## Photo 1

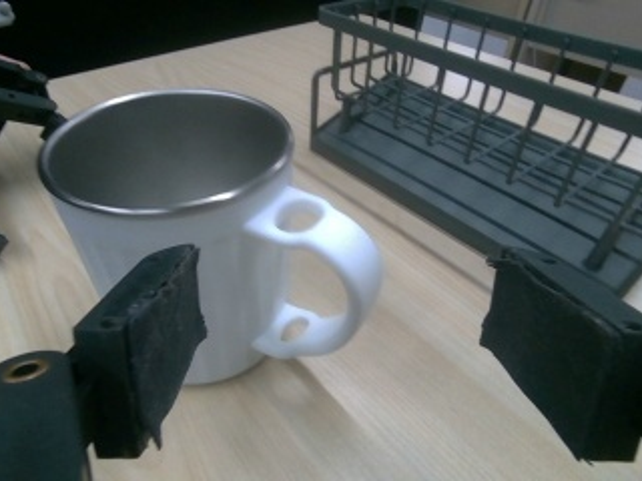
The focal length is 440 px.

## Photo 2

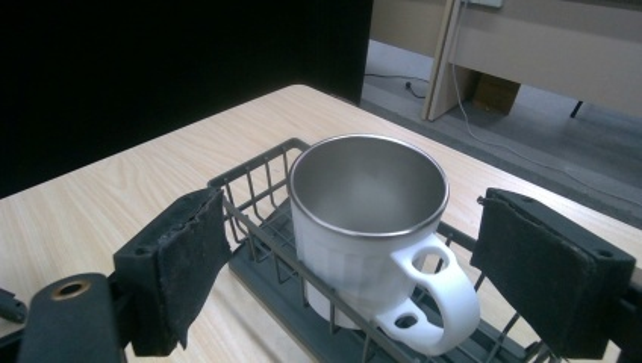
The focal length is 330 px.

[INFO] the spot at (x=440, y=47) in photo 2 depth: 152 cm
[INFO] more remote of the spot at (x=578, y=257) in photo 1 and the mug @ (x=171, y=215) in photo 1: the spot at (x=578, y=257) in photo 1
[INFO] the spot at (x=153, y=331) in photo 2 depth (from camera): 7 cm
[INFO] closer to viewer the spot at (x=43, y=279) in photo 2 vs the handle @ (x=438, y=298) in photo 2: the handle @ (x=438, y=298) in photo 2
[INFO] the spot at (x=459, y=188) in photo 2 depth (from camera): 40 cm
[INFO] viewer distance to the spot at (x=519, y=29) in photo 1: 30 cm
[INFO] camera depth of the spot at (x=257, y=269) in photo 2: 29 cm
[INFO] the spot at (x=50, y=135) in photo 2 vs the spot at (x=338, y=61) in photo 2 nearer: the spot at (x=50, y=135) in photo 2
